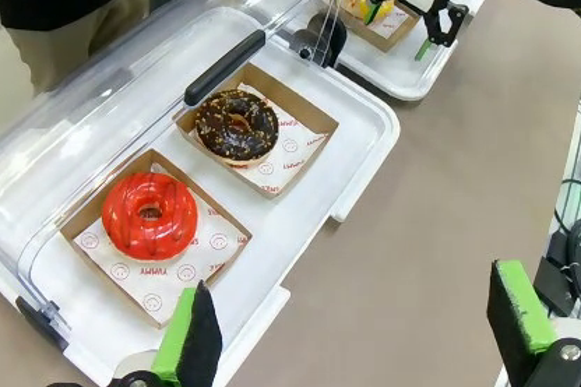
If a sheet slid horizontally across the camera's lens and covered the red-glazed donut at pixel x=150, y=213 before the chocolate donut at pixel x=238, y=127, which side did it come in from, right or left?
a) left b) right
a
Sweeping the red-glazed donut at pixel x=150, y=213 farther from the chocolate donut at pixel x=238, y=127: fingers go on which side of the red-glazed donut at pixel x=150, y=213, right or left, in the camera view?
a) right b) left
a
